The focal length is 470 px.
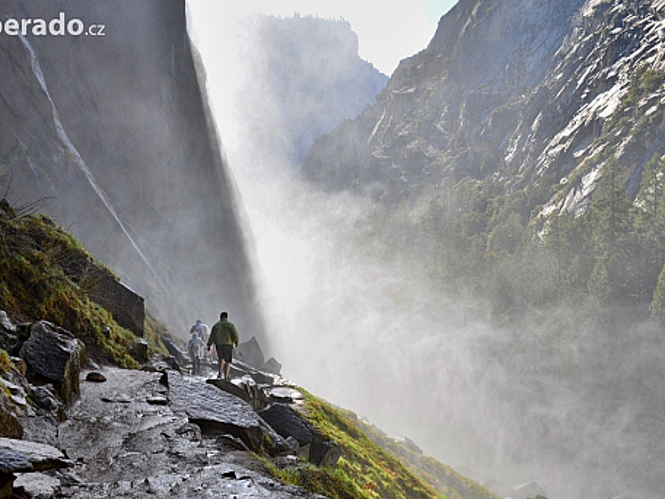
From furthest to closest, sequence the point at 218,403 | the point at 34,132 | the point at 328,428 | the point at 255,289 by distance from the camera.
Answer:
the point at 255,289 → the point at 34,132 → the point at 328,428 → the point at 218,403

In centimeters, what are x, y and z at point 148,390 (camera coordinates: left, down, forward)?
(325, 247, 804)

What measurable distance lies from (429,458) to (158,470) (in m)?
28.4

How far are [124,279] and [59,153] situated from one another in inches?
378

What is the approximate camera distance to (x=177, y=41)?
50.1 metres

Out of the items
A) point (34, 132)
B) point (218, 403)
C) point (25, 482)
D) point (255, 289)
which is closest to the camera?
point (25, 482)

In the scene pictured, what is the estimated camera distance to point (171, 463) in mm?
5311

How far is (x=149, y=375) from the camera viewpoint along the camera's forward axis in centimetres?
896

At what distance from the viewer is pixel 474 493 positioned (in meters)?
27.3

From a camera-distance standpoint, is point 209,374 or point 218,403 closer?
point 218,403

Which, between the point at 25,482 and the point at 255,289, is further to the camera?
the point at 255,289

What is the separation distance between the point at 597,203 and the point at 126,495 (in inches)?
3322

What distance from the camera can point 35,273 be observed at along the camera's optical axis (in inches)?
366

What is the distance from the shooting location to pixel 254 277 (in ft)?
238

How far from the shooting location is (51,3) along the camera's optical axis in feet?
109

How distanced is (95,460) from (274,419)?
508cm

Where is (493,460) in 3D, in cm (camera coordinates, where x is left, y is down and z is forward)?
(-2194, 2906, 6639)

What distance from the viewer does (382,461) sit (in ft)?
47.7

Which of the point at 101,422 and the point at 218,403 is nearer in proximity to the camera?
the point at 101,422

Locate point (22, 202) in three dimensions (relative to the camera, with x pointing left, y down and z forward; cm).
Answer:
(1774, -270, 2593)

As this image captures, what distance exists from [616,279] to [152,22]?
63.6m

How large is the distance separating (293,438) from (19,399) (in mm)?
5384

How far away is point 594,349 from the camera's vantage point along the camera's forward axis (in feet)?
222
